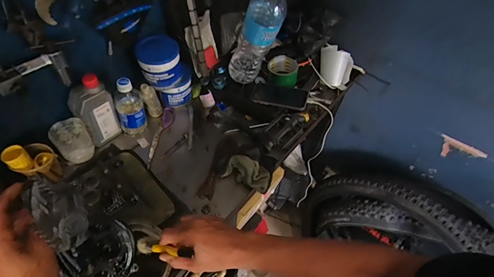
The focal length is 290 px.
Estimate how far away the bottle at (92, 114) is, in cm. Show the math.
Opposite edges: (82, 77), (121, 133)
Actual span ≈ 15.8 cm
Span in the image = √((121 − 82)² + (133 − 77)²) = 68 px
Distance = focal length × actual span ÷ span in the image = 290 × 15.8 ÷ 68 = 67.4 cm
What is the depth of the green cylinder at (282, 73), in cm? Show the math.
Opposite edges: (282, 55), (282, 86)
Actual span ≈ 9.2 cm
Span in the image = 86 − 55 = 31 px
Distance = focal length × actual span ÷ span in the image = 290 × 9.2 ÷ 31 = 86.1 cm
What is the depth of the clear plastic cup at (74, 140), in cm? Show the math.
Opposite edges: (60, 121), (81, 163)
Actual span ≈ 10.9 cm
Span in the image = √((81 − 60)² + (163 − 121)²) = 47 px
Distance = focal length × actual span ÷ span in the image = 290 × 10.9 ÷ 47 = 67.3 cm
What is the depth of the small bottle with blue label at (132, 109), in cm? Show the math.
Opposite edges: (121, 77), (137, 133)
Actual span ≈ 14.3 cm
Span in the image = √((137 − 121)² + (133 − 77)²) = 58 px
Distance = focal length × actual span ÷ span in the image = 290 × 14.3 ÷ 58 = 71.5 cm
